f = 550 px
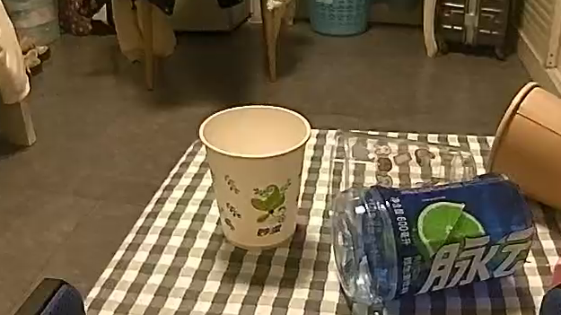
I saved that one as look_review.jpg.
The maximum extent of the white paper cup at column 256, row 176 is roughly 9.8 centimeters.
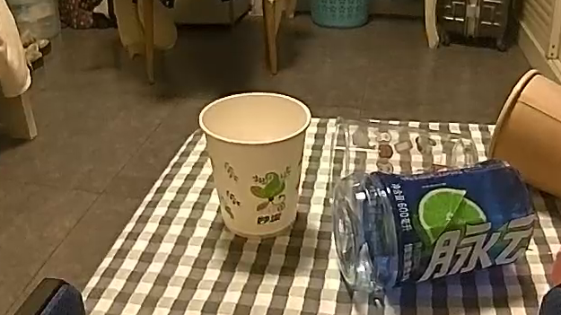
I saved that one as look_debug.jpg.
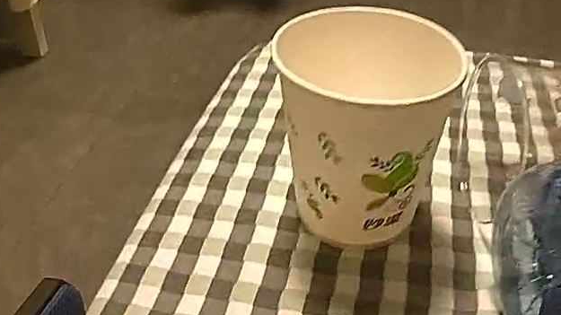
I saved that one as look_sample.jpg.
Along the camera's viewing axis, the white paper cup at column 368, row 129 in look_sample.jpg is 17.7 centimeters out.
